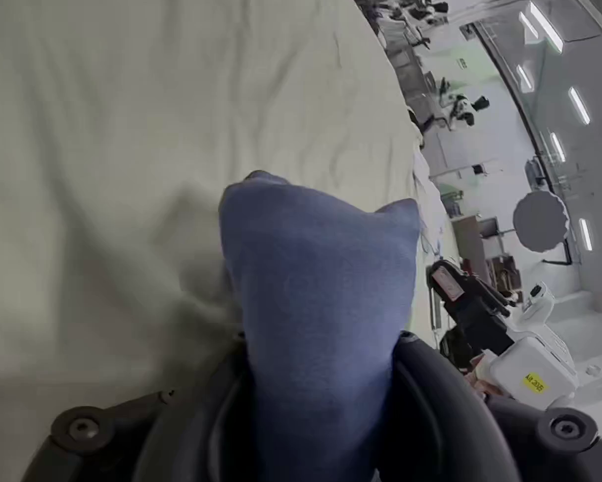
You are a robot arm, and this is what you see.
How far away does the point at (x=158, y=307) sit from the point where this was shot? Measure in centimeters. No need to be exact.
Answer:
Roughly 12 cm.
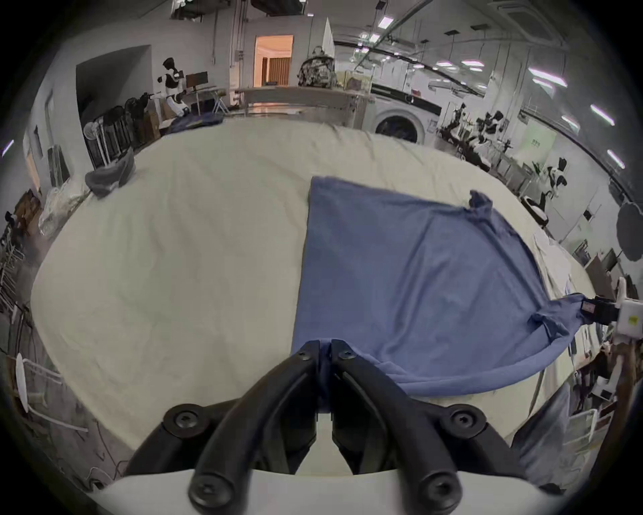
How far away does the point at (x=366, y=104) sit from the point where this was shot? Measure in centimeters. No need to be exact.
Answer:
Roughly 106 cm.
